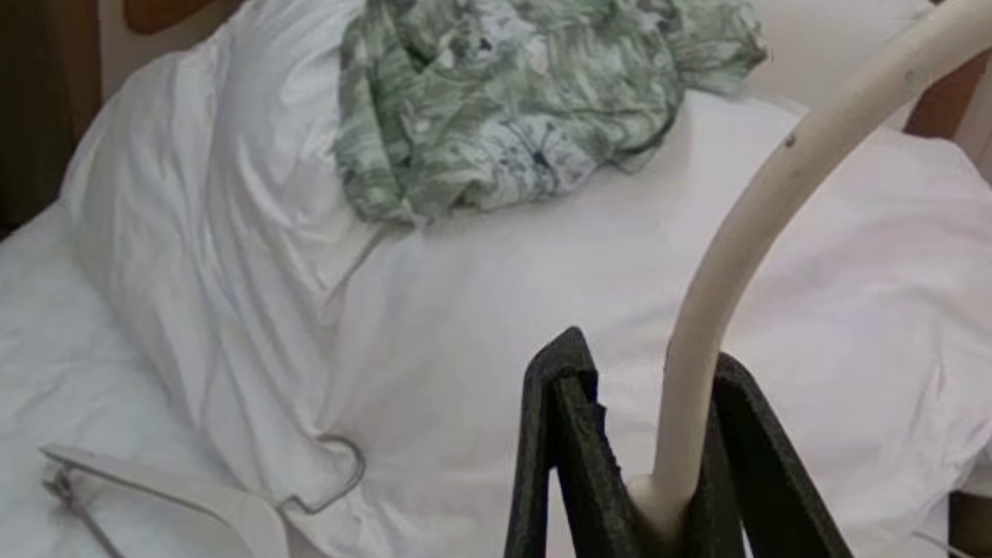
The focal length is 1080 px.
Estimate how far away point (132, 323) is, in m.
1.157
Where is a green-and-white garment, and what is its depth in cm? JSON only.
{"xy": [508, 76], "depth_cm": 97.2}
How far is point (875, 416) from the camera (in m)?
1.043
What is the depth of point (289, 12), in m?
1.062
